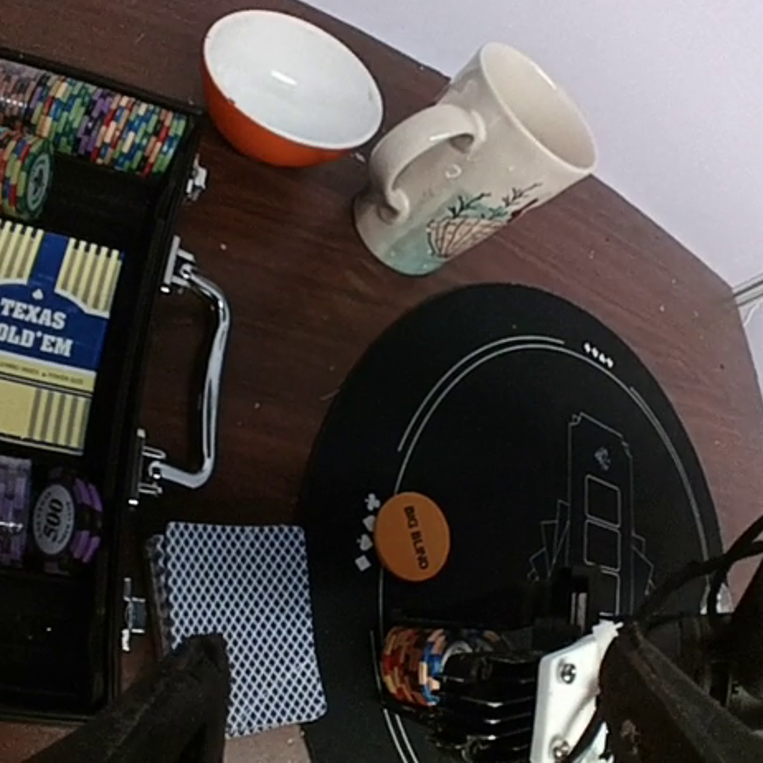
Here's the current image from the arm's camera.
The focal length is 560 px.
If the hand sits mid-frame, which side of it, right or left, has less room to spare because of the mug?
right
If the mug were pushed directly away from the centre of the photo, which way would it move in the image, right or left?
right
